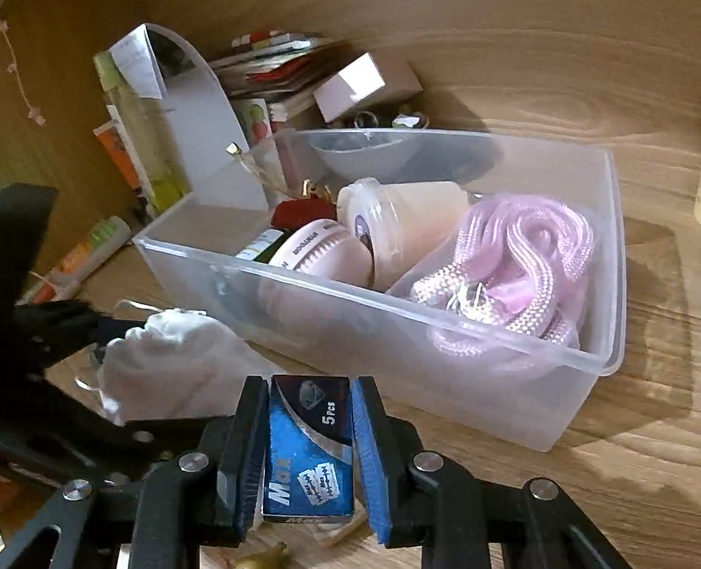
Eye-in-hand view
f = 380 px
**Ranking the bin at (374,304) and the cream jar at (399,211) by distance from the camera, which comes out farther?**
cream jar

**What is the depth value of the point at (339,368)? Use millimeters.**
194

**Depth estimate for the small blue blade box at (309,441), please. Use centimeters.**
10.8

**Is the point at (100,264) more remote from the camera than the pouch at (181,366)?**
Yes.

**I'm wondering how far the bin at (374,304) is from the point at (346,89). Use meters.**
0.240

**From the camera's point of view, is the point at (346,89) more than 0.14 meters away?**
Yes.

